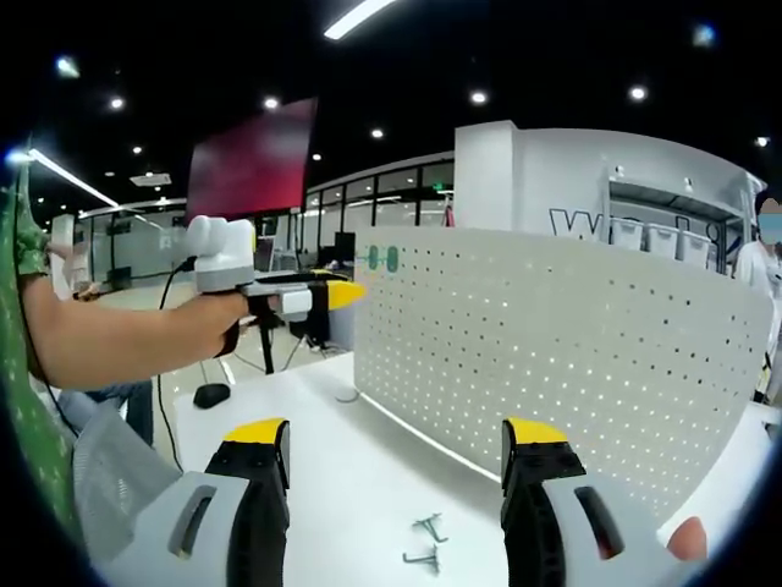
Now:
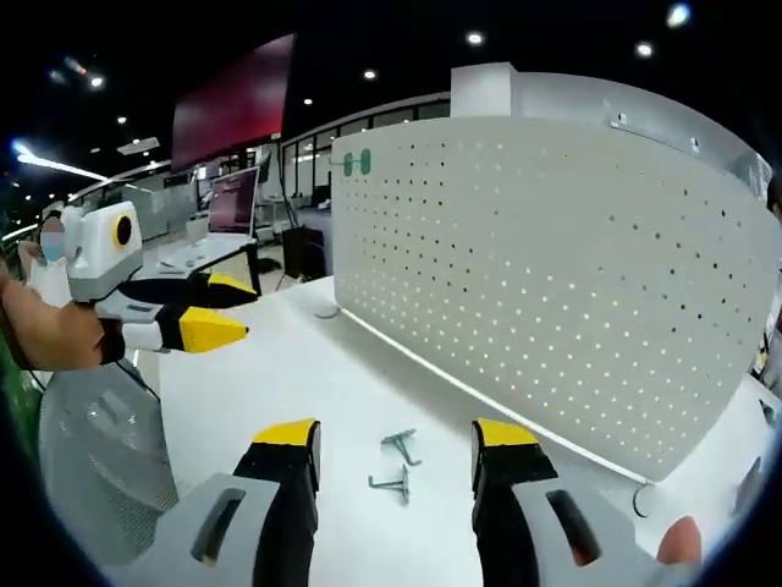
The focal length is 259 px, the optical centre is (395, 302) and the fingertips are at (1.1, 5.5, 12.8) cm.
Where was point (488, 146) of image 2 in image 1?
[499, 260]
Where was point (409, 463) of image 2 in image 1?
[437, 540]
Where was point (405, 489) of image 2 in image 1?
[436, 562]
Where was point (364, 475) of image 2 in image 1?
[398, 552]
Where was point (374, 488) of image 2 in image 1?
[408, 563]
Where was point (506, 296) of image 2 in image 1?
[513, 377]
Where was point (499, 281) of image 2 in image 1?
[507, 365]
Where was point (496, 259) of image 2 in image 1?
[505, 346]
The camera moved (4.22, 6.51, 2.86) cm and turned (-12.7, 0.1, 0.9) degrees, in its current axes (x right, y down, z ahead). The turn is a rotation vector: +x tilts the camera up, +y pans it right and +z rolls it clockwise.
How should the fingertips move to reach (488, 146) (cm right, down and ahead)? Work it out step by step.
In image 1: (499, 260)
Lens distortion: too large to triangulate
Depth by eye ≈ 23.5 cm
Right of the camera ≈ 10.3 cm
Down from the camera ≈ -17.3 cm
Offset = (right, down, depth) − fingertips = (10.3, -17.3, 23.5) − (1.1, 5.5, 12.8) = (9.2, -22.8, 10.7) cm
Between the fingers? no
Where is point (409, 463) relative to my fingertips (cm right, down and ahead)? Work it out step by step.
In image 1: (437, 540)
Lens distortion: too large to triangulate
Depth by eye ≈ 25.2 cm
Right of the camera ≈ 1.6 cm
Down from the camera ≈ 18.2 cm
Offset = (right, down, depth) − fingertips = (1.6, 18.2, 25.2) − (1.1, 5.5, 12.8) = (0.5, 12.7, 12.4) cm
Between the fingers? no
